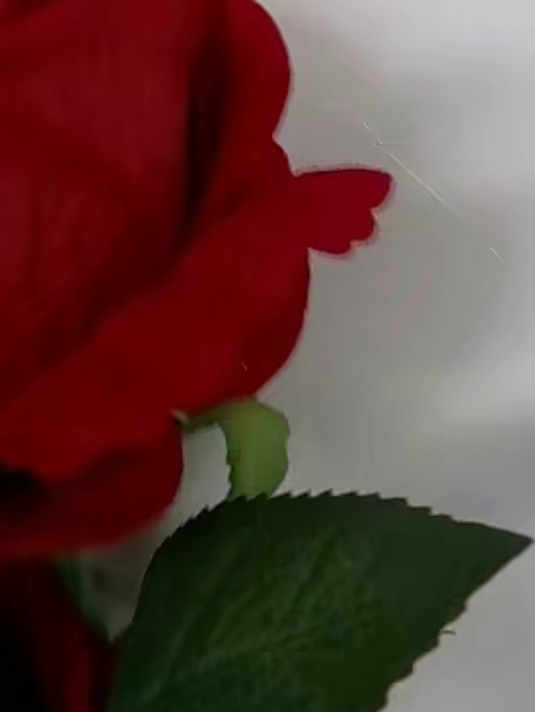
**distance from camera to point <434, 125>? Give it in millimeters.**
111

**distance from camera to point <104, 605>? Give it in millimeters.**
145

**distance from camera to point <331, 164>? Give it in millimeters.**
115

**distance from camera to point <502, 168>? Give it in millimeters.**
112

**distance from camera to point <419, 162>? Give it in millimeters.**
113

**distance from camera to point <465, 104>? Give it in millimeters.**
109

